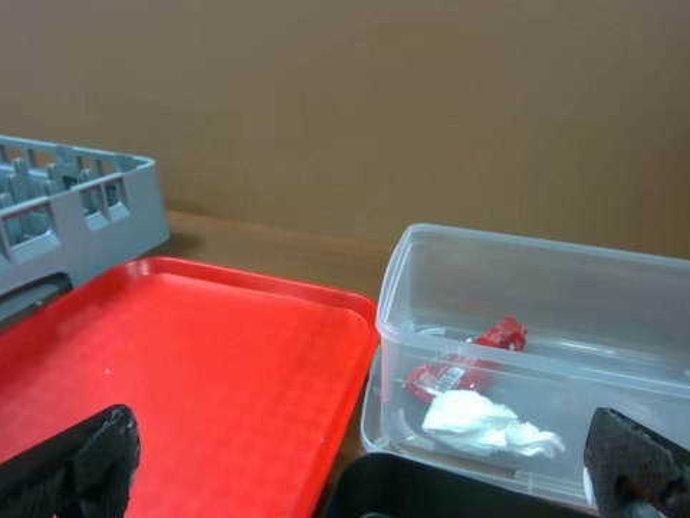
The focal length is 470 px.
How far do I shift left or right to line up with the white tissue at (x=470, y=423) in cm? 6.8 centimeters to the right.
How far does the hand have to reach forward to get level with the white tissue at (x=470, y=423) in cm? 15.4 centimeters.
